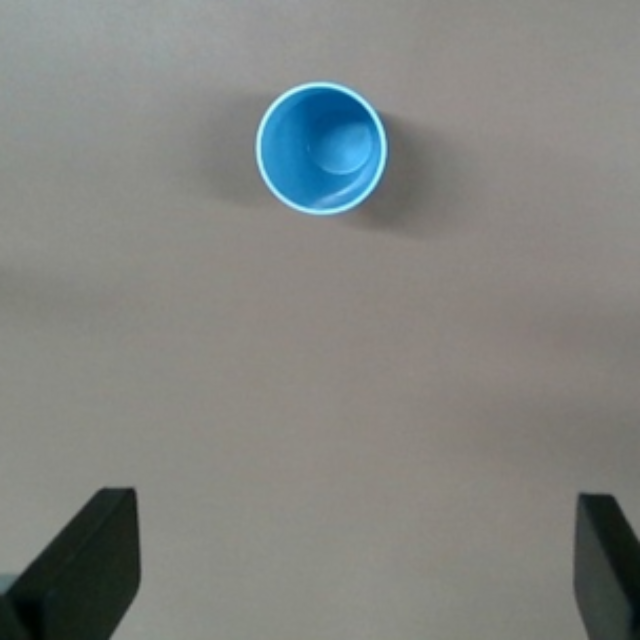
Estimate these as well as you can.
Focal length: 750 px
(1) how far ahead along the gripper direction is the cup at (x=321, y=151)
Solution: 0.405 m
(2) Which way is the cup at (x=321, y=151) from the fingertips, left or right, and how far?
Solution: 0.053 m to the left
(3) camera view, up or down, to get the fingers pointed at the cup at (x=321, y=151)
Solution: up
